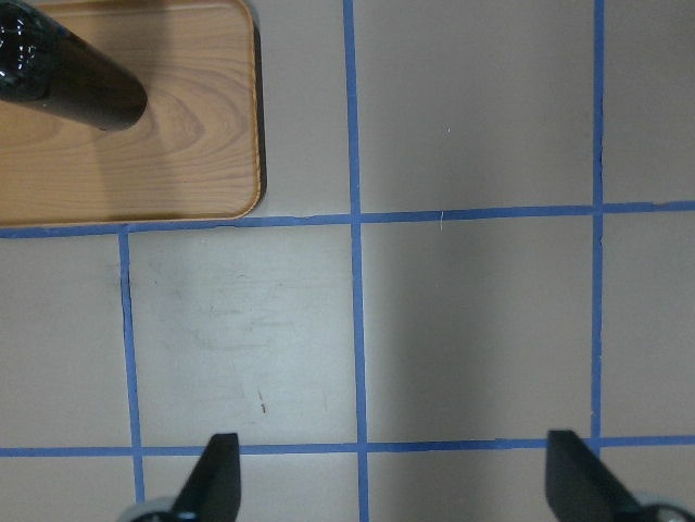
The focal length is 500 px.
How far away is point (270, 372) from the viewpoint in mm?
527

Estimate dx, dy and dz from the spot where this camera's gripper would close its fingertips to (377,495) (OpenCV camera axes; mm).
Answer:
(15, 191, 373)

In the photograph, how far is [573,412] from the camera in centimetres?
51.8

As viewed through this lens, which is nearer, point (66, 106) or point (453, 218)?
point (66, 106)

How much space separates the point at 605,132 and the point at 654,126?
0.048 m

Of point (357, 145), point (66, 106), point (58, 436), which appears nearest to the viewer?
point (66, 106)

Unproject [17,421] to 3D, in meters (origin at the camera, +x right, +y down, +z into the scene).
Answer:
(-0.363, 0.175, 0.542)

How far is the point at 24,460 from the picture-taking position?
0.546m

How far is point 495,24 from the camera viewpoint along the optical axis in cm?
49.1

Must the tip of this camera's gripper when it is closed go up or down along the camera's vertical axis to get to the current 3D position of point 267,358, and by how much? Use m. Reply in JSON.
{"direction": "down", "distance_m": 0.044}

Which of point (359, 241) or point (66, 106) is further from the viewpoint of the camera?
point (359, 241)

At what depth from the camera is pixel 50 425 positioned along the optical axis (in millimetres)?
541

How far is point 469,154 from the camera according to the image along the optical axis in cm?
50.2

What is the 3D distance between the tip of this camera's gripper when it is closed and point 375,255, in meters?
0.359

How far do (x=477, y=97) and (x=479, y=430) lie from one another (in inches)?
13.35

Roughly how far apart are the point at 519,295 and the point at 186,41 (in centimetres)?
42.2

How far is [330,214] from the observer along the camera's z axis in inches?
20.17

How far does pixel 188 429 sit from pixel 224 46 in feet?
1.306

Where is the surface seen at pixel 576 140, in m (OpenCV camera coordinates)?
(0.221, -0.118, 0.497)

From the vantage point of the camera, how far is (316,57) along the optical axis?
19.72 inches

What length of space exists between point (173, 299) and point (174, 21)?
0.282 meters

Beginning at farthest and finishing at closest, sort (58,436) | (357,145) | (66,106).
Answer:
(58,436), (357,145), (66,106)

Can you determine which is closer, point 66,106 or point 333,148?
point 66,106

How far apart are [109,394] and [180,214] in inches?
8.19

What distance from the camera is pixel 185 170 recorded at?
51.3cm

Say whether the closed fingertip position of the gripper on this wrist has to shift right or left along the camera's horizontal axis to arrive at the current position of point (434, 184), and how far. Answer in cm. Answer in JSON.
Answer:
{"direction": "right", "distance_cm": 7.1}

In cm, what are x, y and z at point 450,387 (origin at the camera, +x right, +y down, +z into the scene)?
(10.1, 13.2, 52.1)
